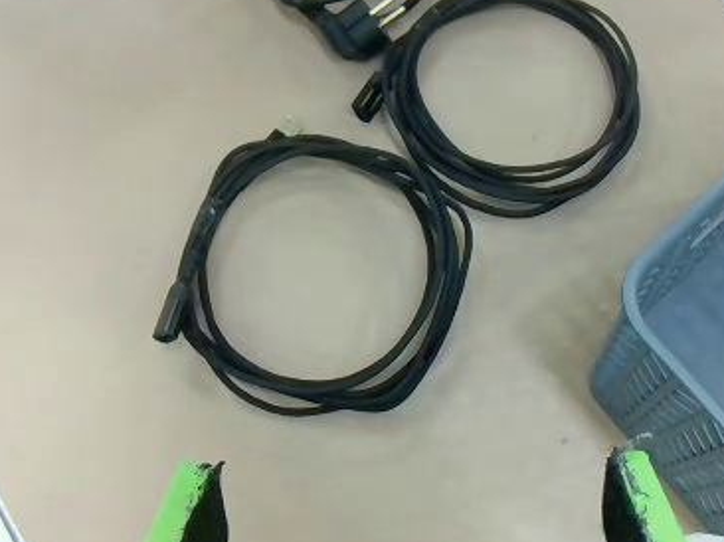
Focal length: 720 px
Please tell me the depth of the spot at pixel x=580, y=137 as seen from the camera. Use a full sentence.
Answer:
The distance between the lens and the spot at pixel x=580, y=137 is 16.8 inches.
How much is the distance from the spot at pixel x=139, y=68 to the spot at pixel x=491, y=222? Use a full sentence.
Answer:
Measured in 3D, the distance from the spot at pixel x=139, y=68 to the spot at pixel x=491, y=222 is 10.6 inches.
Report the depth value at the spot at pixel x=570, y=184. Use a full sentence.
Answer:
The photo places the spot at pixel x=570, y=184 at a depth of 15.9 inches.
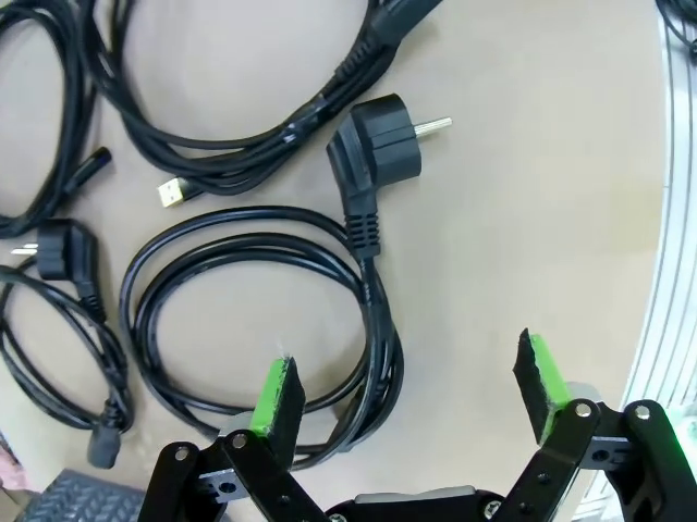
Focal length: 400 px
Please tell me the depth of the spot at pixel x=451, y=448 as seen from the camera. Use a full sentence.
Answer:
The distance between the lens and the spot at pixel x=451, y=448 is 9.5 inches.
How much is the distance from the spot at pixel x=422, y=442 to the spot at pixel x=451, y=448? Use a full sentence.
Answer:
Measured in 3D, the distance from the spot at pixel x=422, y=442 to the spot at pixel x=451, y=448 is 0.9 inches.
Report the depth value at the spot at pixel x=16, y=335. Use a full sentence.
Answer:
The photo places the spot at pixel x=16, y=335 at a depth of 9.4 inches.
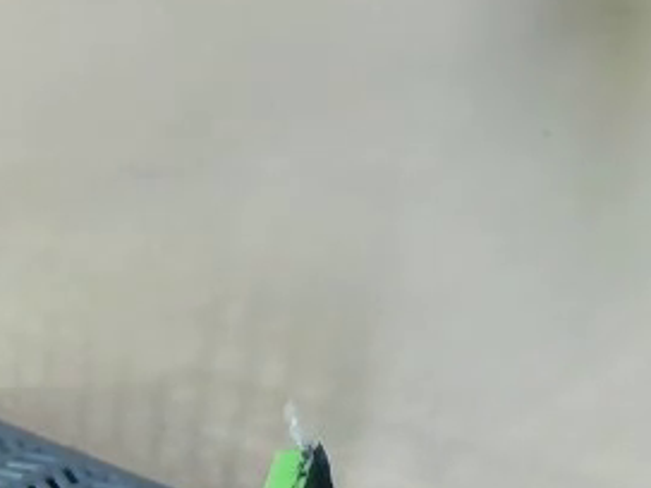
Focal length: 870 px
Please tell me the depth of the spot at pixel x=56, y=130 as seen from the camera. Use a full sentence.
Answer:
The distance between the lens and the spot at pixel x=56, y=130 is 13.2 inches.
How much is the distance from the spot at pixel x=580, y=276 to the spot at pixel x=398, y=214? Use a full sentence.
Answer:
Measured in 3D, the distance from the spot at pixel x=580, y=276 to the spot at pixel x=398, y=214 is 2.6 inches.
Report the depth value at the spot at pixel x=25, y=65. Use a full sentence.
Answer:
The photo places the spot at pixel x=25, y=65 at a depth of 13.3 inches.
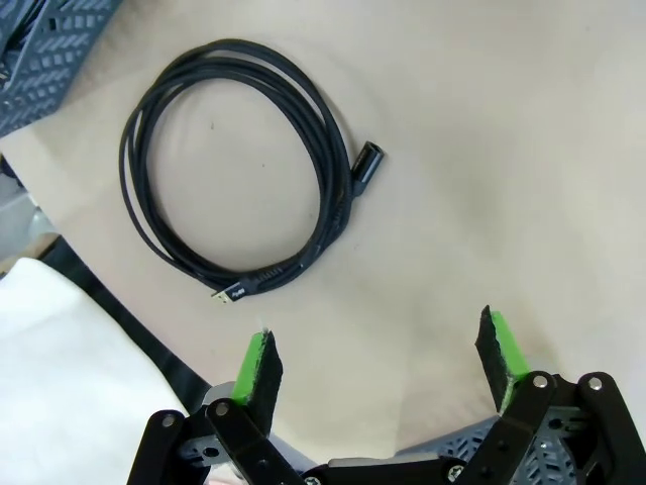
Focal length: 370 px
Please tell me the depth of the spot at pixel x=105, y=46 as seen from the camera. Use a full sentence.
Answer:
The distance between the lens and the spot at pixel x=105, y=46 is 8.2 inches.
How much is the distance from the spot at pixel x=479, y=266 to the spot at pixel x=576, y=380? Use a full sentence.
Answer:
Measured in 3D, the distance from the spot at pixel x=479, y=266 to the spot at pixel x=576, y=380 is 7.0 inches.
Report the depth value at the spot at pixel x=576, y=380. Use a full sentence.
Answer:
The photo places the spot at pixel x=576, y=380 at a depth of 10.8 inches.
